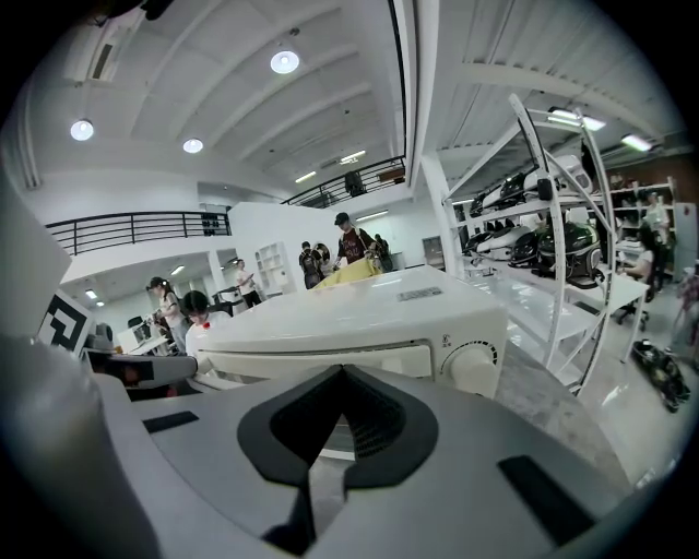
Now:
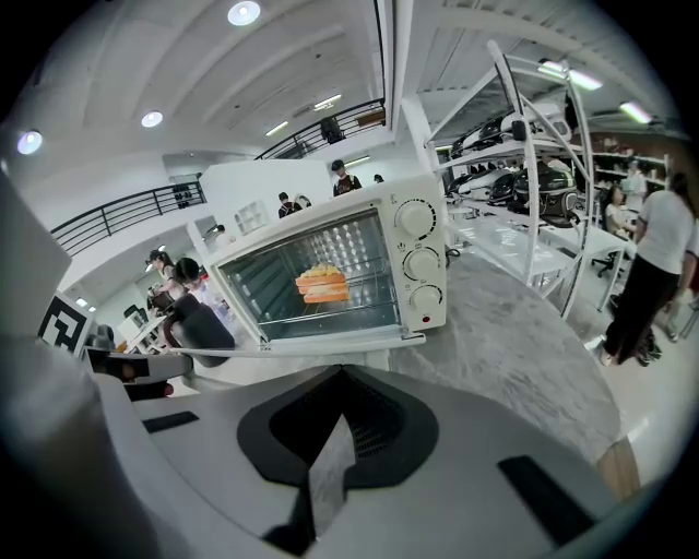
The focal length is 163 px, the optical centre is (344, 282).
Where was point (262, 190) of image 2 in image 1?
[285, 233]
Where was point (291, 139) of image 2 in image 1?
[317, 188]
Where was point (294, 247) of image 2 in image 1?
hidden
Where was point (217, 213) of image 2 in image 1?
[240, 247]
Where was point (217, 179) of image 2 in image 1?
[245, 215]
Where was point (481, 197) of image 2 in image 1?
[501, 257]
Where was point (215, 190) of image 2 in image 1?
[241, 225]
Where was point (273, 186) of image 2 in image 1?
[296, 232]
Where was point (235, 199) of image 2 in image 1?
[258, 237]
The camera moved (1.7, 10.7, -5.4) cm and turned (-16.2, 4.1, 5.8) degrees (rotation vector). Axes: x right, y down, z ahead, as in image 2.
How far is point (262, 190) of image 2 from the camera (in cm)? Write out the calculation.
Match in image 1: (285, 233)
Lens distortion: too large to triangulate
Depth by eye ≈ 338.8 cm
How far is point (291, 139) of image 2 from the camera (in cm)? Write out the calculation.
Match in image 1: (317, 188)
Lens distortion: too large to triangulate
Depth by eye ≈ 402.9 cm
